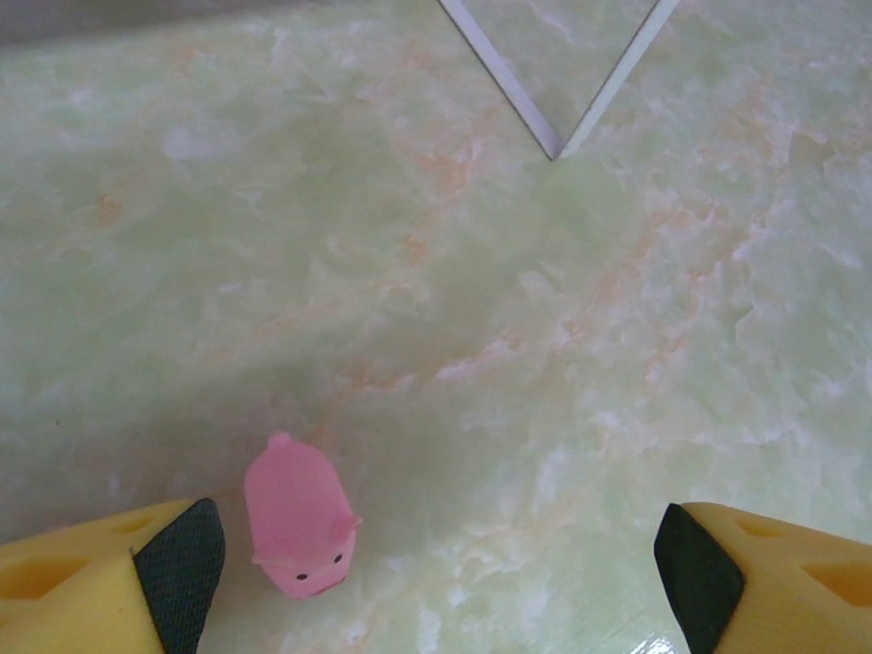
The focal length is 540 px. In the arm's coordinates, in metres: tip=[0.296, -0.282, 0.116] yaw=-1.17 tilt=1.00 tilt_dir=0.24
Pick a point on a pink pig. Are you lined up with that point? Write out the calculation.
Pink pig: at (304, 521)
Going straight down, the gripper lands at: (371, 541)
Error right in the picture ~ -0.024 m
Error up in the picture ~ 0.003 m
Picture right, in the arm's axes = (cos(yaw), sin(yaw)) = (cos(-1.17), sin(-1.17)) = (0.390, -0.921)
Picture up, in the arm's axes = (-sin(yaw), cos(yaw)) = (0.921, 0.390)
Move = error right * picture right + error up * picture up = -0.024 * (0.390, -0.921) + 0.003 * (0.921, 0.390) = (-0.007, 0.023) m
New position = tip + move = (0.296, -0.282) + (-0.007, 0.023) = (0.289, -0.259) m
Length of the move = sqrt((-0.007)**2 + 0.023**2) = 0.024 m
Lined up (within 0.02 m)? 0.024 >= 0.02, so no
